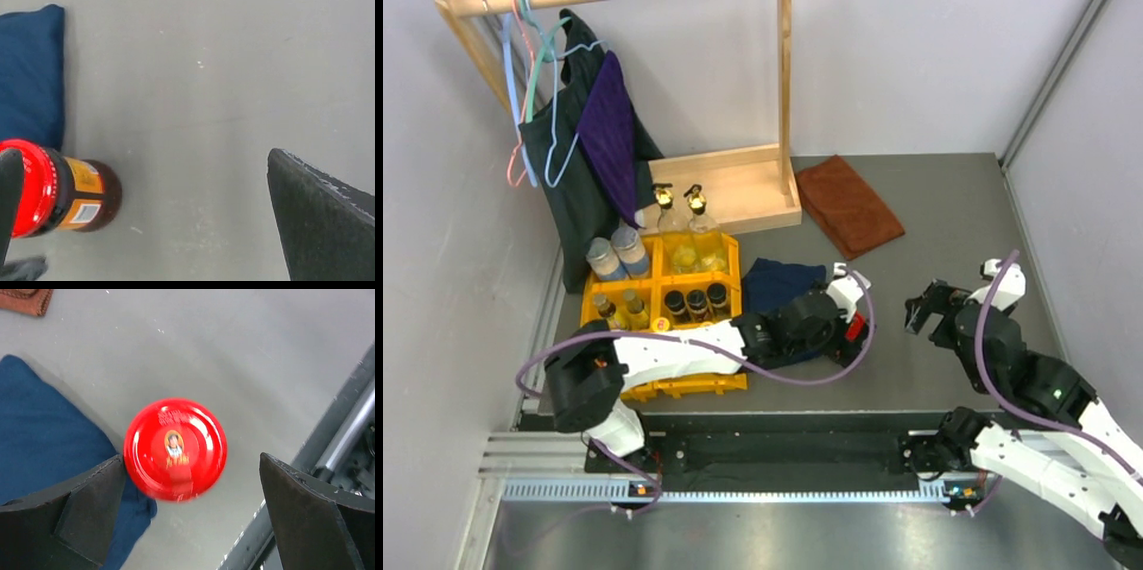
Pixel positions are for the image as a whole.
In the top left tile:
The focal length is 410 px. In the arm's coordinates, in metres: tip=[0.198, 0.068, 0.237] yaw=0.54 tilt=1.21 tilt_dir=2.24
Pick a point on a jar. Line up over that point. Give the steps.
Jar: at (45, 188)
Going straight down, the gripper lands at: (230, 202)
Offset right in the image ≈ -0.102 m
Offset up in the image ≈ 0.003 m
Image right, in the arm's axes = (cos(yaw), sin(yaw)) = (cos(0.54), sin(0.54)) = (0.858, 0.514)
Image up, in the arm's axes = (-sin(yaw), cos(yaw)) = (-0.514, 0.858)
Move = offset right × image right + offset up × image up = -0.102 × (0.858, 0.514) + 0.003 × (-0.514, 0.858) = (-0.089, -0.050) m
New position = tip + move = (0.198, 0.068) + (-0.089, -0.050) = (0.109, 0.018) m
Length of the move = √((-0.089)² + (-0.050)²) = 0.102 m
Lined up before the move (within 0.02 m)? 0.102 ≥ 0.02, so no
